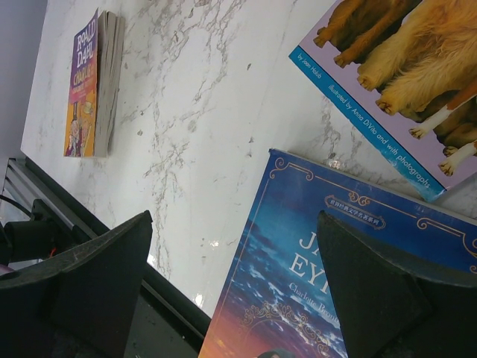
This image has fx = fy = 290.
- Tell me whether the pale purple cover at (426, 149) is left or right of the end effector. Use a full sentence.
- Compared with the jaws, the pale purple cover at (426, 149) is off to the right.
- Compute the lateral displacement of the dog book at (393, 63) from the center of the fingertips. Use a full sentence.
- To be in line with the dog book at (393, 63), the fingertips should slide 10.4 centimeters right.
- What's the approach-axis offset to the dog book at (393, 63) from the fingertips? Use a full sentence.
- The approach-axis offset between the TCP and the dog book at (393, 63) is 9.8 centimeters.
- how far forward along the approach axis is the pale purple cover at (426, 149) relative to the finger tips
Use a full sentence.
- Along the tool axis, the pale purple cover at (426, 149) sits beyond the tool tip by 4.3 centimeters.
